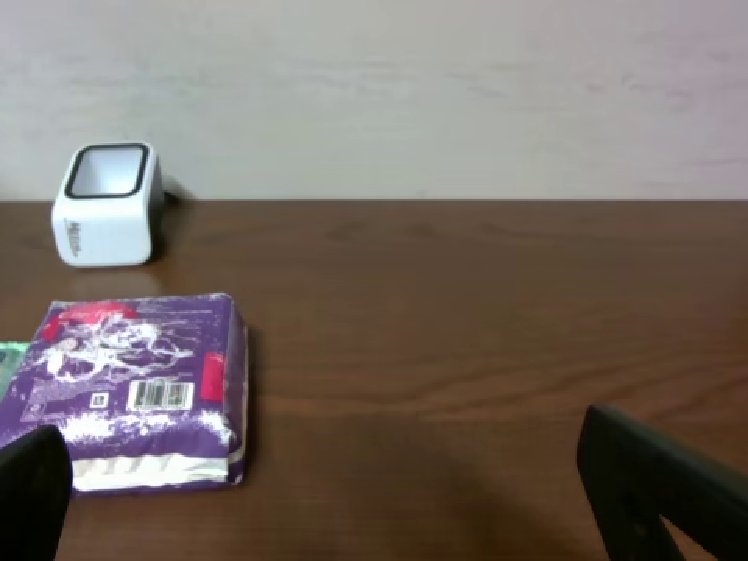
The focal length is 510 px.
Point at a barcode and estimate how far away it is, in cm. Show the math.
Pixel: (155, 395)
Endpoints: (130, 395), (192, 395)
Span in pixels = 192 - 130 = 62 px
Physical span ≈ 3.1 cm
Depth = focal length · physical span / span in pixels = 510 · 3.1 / 62 = 25.5 cm
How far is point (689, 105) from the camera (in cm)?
53.7
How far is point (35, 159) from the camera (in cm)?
59.9
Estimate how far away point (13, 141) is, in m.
0.589
